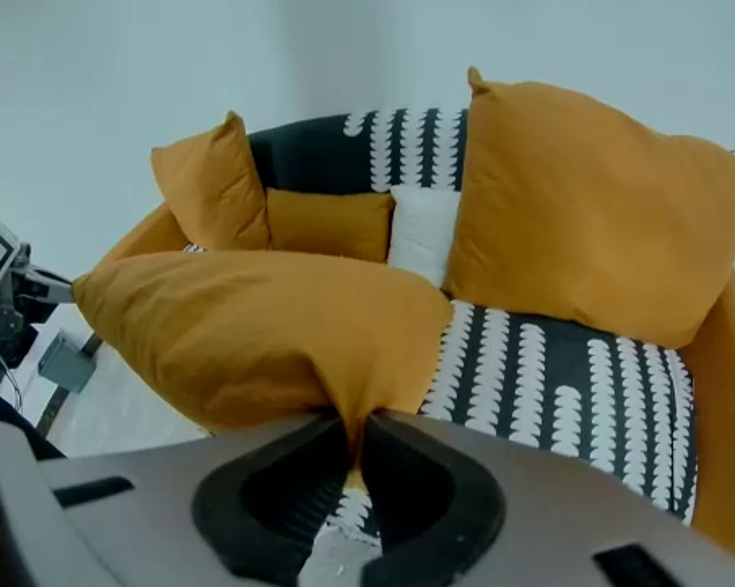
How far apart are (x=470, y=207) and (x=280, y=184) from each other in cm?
49.6

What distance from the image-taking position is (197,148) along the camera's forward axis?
463 millimetres

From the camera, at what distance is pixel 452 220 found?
1.476 ft

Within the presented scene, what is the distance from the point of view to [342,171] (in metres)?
0.527

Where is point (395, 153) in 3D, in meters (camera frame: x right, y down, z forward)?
(0.061, -0.290, 0.464)

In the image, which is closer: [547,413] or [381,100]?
[547,413]

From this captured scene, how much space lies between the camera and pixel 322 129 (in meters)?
0.500

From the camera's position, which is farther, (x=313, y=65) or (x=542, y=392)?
(x=313, y=65)

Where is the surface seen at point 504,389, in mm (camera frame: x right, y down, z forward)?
(207, 145, 332)

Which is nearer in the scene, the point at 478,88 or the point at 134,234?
the point at 478,88

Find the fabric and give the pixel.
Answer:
(353,421)

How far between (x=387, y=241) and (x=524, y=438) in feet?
1.425

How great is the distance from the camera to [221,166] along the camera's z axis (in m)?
0.472

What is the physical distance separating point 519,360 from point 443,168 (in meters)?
0.377

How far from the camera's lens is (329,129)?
49.4 cm

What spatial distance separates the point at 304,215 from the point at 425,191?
279 millimetres

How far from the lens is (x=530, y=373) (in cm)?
33.6

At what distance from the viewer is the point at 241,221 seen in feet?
1.852
